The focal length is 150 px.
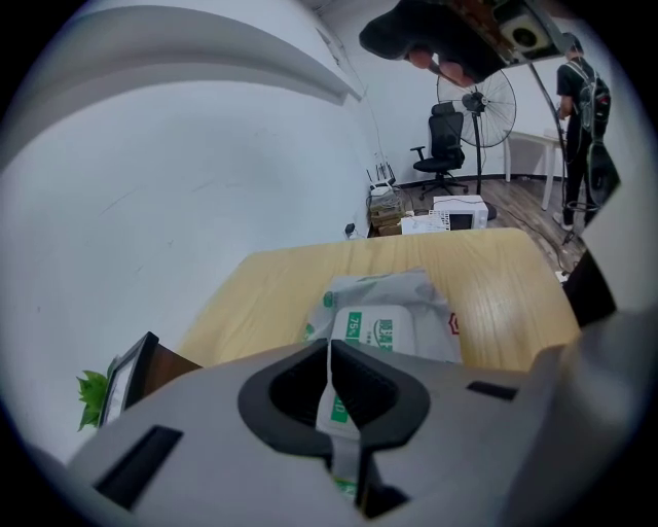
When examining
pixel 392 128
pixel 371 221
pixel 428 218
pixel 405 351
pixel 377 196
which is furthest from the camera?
pixel 392 128

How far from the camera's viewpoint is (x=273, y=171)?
52.2cm

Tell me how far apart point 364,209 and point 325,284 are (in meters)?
1.44

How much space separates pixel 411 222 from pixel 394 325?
123.1 cm

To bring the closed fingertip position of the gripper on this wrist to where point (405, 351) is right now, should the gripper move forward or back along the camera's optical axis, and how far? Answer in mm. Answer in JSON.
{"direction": "back", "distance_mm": 19}

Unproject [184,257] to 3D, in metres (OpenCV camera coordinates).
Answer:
(-0.330, -0.013, 0.277)

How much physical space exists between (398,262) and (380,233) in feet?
4.85

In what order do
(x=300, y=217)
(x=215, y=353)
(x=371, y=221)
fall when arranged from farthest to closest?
(x=371, y=221) → (x=300, y=217) → (x=215, y=353)

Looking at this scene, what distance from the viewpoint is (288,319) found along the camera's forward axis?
0.20 m

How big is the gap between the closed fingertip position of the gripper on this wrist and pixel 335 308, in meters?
0.03

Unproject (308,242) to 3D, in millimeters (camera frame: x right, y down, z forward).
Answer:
(-92, -96, 693)

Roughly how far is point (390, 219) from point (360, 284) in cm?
155.3

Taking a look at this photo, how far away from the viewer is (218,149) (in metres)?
0.33

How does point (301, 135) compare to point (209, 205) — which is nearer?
point (209, 205)

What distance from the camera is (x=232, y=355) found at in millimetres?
184

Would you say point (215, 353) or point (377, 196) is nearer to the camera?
point (215, 353)

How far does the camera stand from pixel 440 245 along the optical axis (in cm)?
19.8

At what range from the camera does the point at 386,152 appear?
6.691 ft

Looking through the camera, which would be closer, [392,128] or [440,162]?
[440,162]

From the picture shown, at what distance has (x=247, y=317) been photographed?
0.766ft

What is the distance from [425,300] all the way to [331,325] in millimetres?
82

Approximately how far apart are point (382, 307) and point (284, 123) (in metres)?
0.85

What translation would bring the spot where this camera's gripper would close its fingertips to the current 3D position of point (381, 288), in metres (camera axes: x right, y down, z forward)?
(0.038, -0.031, 0.021)

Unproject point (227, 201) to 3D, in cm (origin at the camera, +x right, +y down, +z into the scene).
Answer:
(-28.6, -17.6, 37.3)

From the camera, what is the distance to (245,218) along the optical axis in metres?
0.42

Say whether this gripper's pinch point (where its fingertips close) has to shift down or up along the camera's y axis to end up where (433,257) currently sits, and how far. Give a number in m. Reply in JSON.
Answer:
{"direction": "up", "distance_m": 0.061}

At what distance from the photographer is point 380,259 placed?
22.3cm
